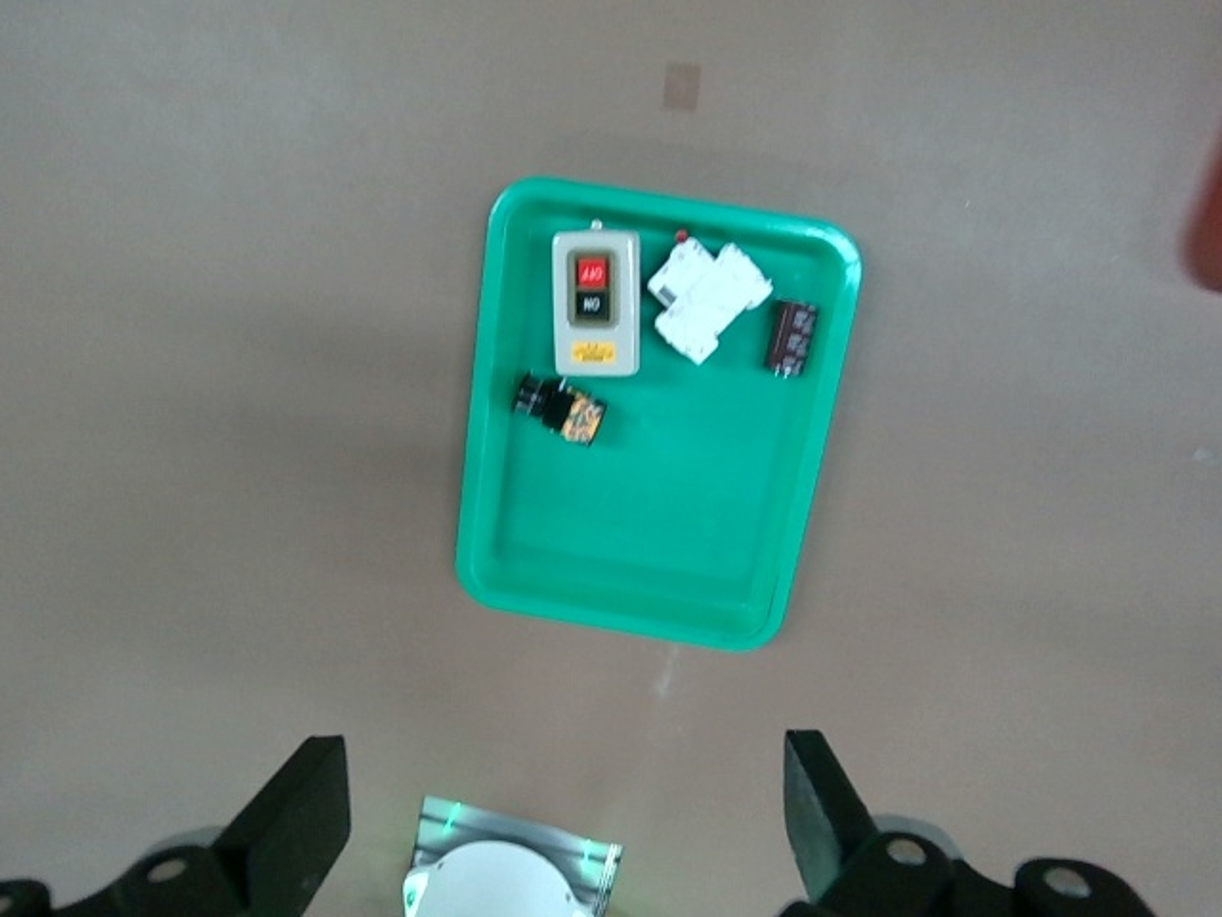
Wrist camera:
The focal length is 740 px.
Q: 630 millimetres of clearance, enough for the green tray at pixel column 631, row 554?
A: Yep
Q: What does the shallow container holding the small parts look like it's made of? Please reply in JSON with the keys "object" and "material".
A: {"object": "shallow container", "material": "plastic"}
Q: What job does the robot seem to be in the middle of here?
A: Picking or sorting electrical parts
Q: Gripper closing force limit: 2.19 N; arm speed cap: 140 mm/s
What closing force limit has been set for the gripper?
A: 2.19 N
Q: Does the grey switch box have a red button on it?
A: Yes, it does.
